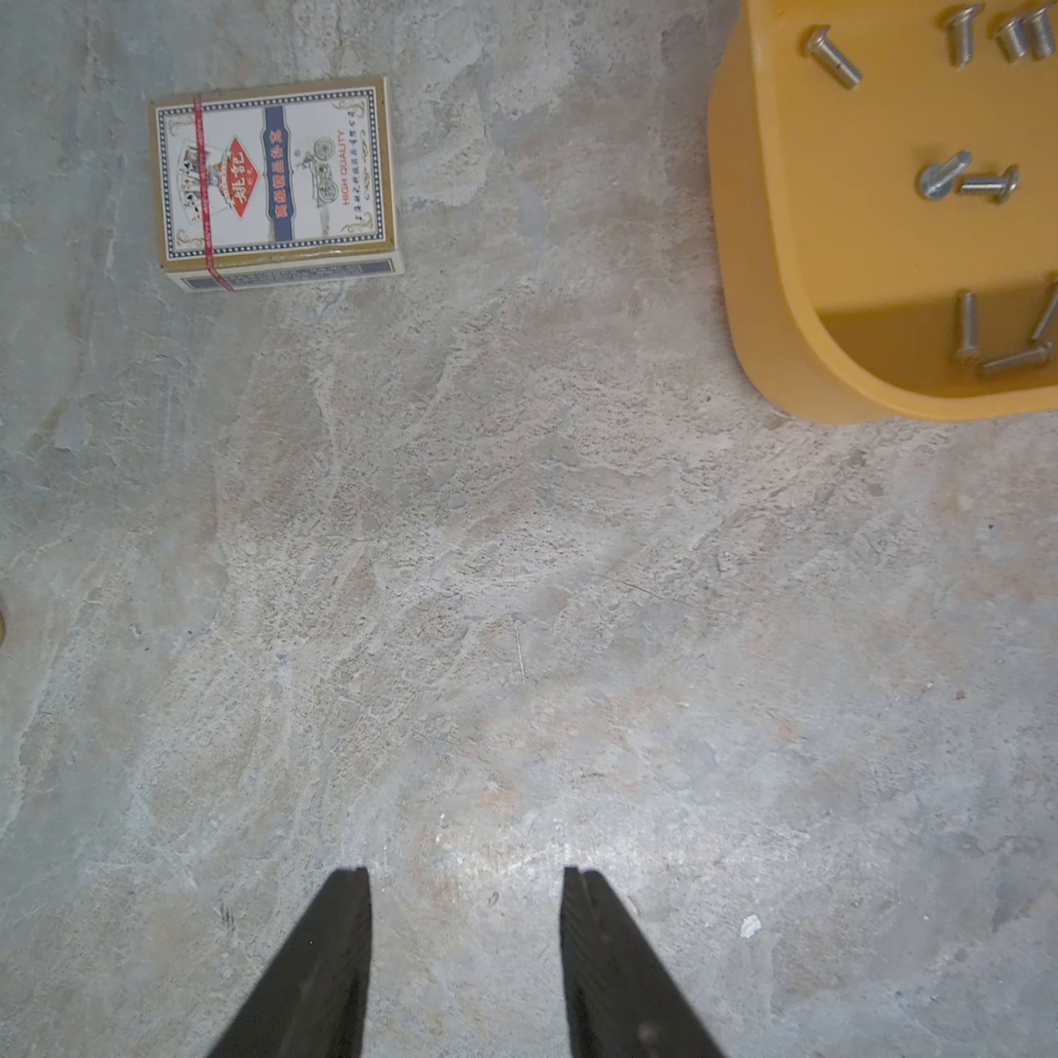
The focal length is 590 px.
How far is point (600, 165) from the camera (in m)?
0.226
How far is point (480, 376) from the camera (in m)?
0.229
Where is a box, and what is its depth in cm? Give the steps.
Location: (294, 182)
Edges: (158, 196), (390, 175)
Size in pixels = √((390 - 158)² + (196 - 175)²) = 233 px
Real size ≈ 8.4 cm
Depth = focal length × real size / size in pixels = 590 × 8.4 / 233 = 21.3 cm
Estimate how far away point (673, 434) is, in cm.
22.7
